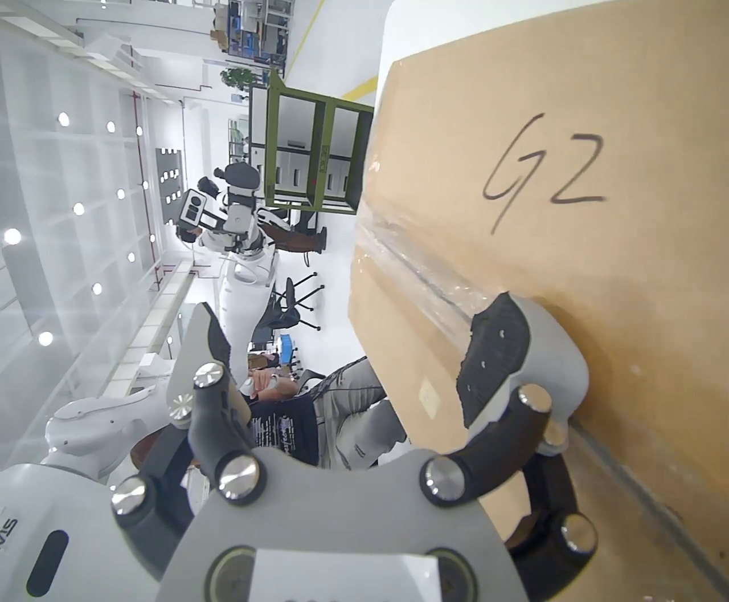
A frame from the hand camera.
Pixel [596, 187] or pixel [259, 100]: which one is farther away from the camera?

pixel [259, 100]

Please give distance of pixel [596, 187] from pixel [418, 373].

0.14m

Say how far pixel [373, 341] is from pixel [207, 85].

6.90m

